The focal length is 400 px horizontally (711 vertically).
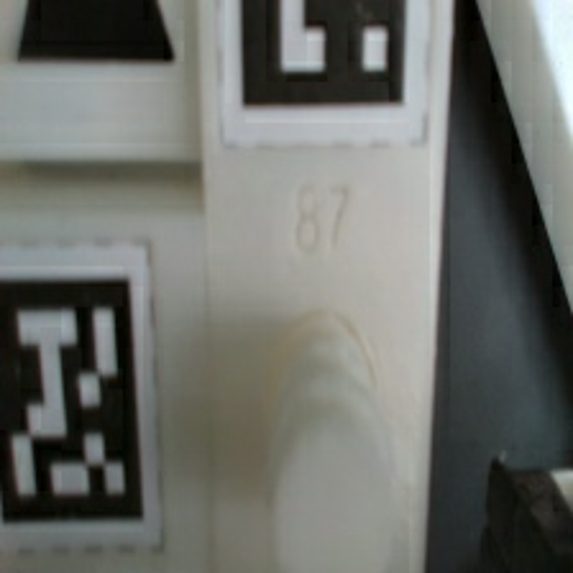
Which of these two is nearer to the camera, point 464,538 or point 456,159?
point 456,159

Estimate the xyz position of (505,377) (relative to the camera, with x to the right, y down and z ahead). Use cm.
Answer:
(8.6, 2.1, 16.2)

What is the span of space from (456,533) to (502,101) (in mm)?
100

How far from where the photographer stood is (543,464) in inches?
6.65

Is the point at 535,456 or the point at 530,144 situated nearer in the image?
the point at 530,144

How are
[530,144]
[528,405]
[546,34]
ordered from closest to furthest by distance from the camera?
[546,34]
[530,144]
[528,405]

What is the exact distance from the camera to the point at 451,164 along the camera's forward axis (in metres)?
0.149

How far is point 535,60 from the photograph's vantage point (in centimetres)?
12.4

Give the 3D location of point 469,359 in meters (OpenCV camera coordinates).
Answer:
(0.071, 0.017, 0.161)

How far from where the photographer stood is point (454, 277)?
15.6 cm

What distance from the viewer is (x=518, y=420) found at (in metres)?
0.165

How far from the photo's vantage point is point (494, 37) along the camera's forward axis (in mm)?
140

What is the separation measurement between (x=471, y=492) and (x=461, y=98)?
0.091 m

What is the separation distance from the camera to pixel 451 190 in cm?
15.1

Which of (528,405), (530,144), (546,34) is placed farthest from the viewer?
(528,405)

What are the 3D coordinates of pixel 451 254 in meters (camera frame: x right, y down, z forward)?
(0.061, -0.006, 0.154)

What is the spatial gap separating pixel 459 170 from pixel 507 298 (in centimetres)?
3.6

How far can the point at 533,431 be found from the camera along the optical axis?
0.166m

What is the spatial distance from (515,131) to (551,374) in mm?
58

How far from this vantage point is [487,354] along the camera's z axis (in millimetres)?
161

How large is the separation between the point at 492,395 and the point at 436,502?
0.111 feet
